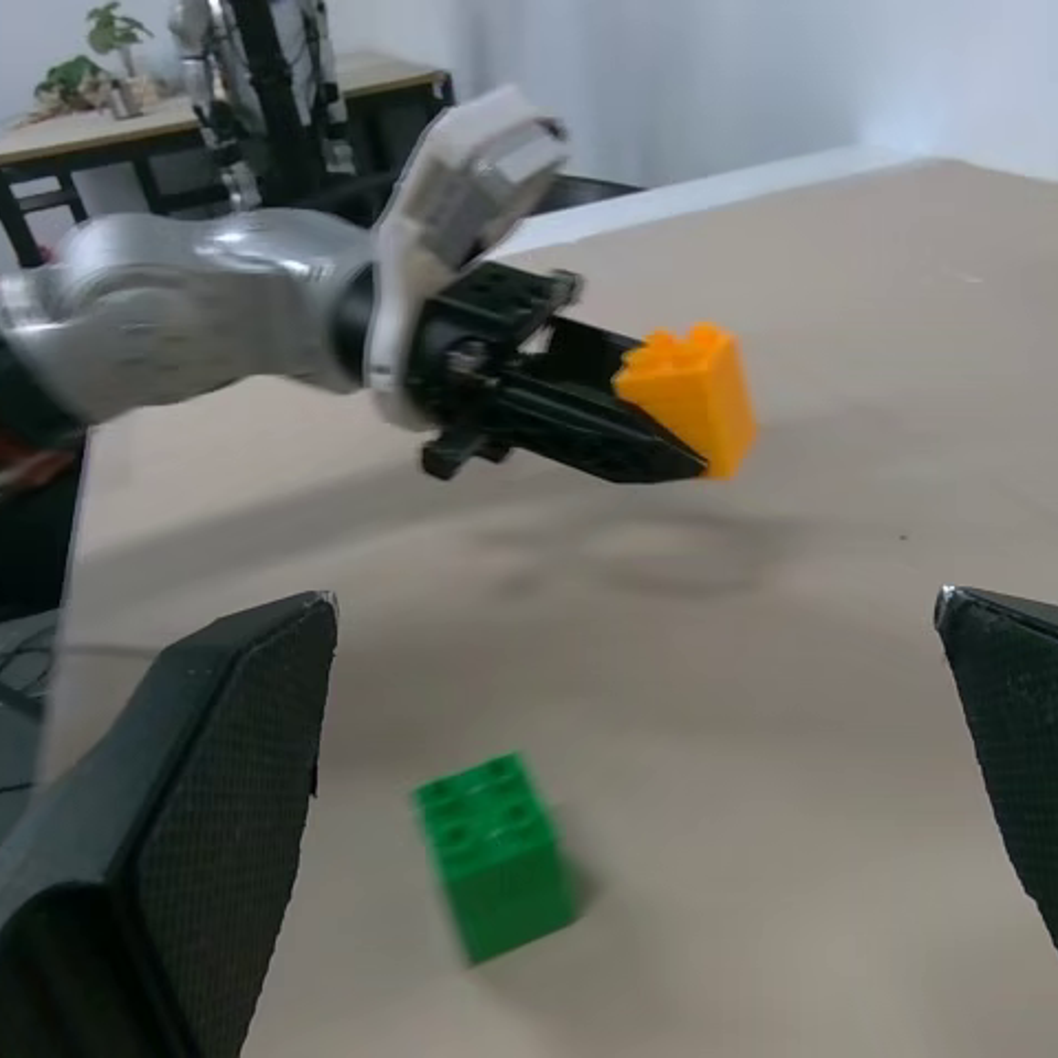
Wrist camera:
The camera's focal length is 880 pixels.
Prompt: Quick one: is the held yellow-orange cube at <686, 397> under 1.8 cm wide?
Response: No

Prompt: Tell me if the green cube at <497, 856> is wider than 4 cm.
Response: No

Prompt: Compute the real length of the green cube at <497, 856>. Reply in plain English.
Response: In the real world, the longest dimension of the green cube at <497, 856> is about 4.4 cm.

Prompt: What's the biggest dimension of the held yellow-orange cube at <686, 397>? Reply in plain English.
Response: Judging from the image, the held yellow-orange cube at <686, 397> is about 4.7 cm long.

